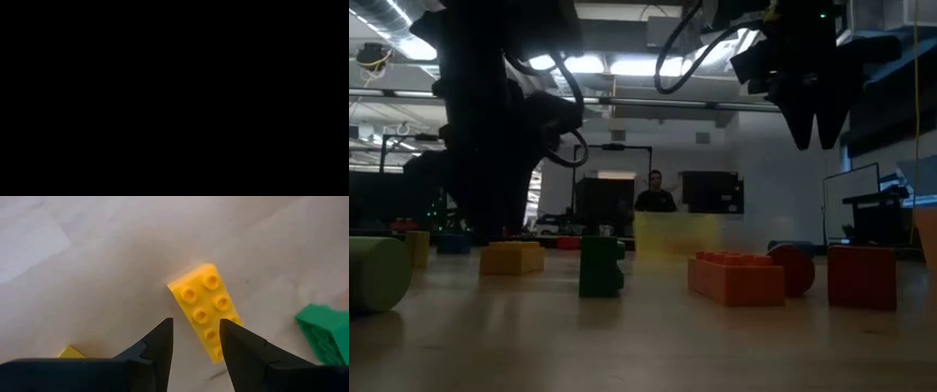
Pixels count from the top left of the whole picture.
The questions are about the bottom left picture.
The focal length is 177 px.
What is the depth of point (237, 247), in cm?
13.2
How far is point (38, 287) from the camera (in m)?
0.11
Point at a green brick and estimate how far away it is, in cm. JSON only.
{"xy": [324, 332], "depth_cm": 13.6}
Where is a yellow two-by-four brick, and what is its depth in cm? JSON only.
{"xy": [207, 306], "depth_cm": 11.4}
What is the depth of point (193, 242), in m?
0.12
